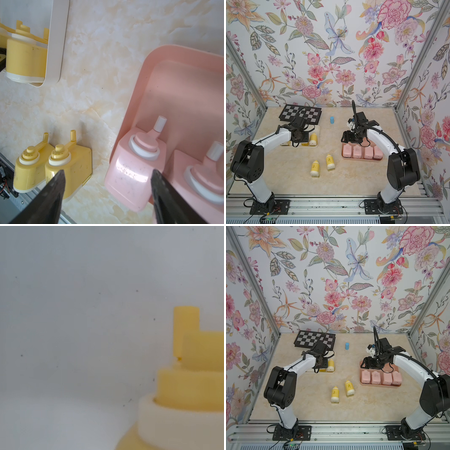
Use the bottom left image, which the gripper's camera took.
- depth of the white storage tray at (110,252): 0.15 m
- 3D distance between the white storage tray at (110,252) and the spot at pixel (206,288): 0.05 m
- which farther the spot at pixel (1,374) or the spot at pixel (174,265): the spot at pixel (1,374)
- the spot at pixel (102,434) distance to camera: 0.15 m
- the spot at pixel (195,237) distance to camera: 0.14 m
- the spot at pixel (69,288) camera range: 0.16 m
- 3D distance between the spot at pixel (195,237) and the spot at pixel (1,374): 0.12 m
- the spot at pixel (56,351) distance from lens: 0.16 m
